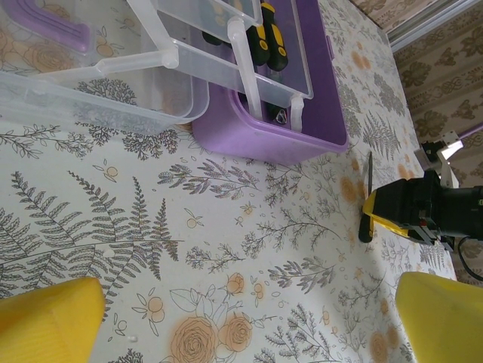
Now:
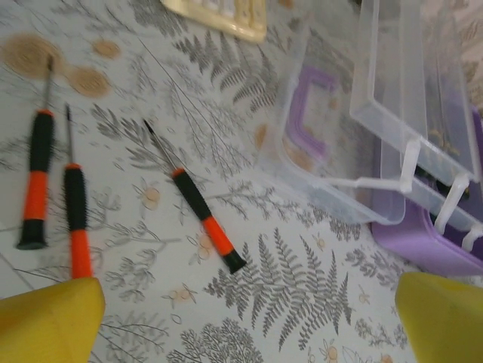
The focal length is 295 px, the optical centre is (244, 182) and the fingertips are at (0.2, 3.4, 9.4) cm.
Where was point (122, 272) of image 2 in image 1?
out of view
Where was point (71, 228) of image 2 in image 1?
out of view
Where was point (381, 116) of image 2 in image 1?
out of view
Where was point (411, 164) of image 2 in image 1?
[151, 18]
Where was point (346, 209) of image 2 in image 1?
[126, 116]
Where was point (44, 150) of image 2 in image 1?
out of view
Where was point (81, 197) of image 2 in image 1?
out of view
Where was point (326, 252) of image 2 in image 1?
[123, 182]
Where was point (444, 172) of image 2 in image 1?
[207, 18]
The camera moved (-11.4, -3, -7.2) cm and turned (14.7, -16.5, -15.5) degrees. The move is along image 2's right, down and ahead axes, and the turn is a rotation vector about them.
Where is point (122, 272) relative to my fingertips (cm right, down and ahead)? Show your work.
Match in image 1: out of view, so can't triangulate
Depth ≈ 20.2 cm
Right of the camera = (x - centre x) * depth / focal length = (122 - 244) * 20.2 / 295 = -8.4 cm
Down from the camera = (y - centre y) * depth / focal length = (272 - 182) * 20.2 / 295 = 6.2 cm
From the fingertips = (right, down, depth) - fingertips = (-8.4, 6.2, 20.2) - (0.2, 3.4, 9.4) = (-8.6, 2.8, 10.8) cm
Between the fingers? no
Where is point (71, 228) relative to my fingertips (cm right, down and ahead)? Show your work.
Match in image 1: out of view, so can't triangulate
Depth ≈ 18.8 cm
Right of the camera = (x - centre x) * depth / focal length = (71 - 244) * 18.8 / 295 = -11.0 cm
Down from the camera = (y - centre y) * depth / focal length = (228 - 182) * 18.8 / 295 = 2.9 cm
From the fingertips = (right, down, depth) - fingertips = (-11.0, 2.9, 18.8) - (0.2, 3.4, 9.4) = (-11.2, -0.5, 9.4) cm
Between the fingers? no
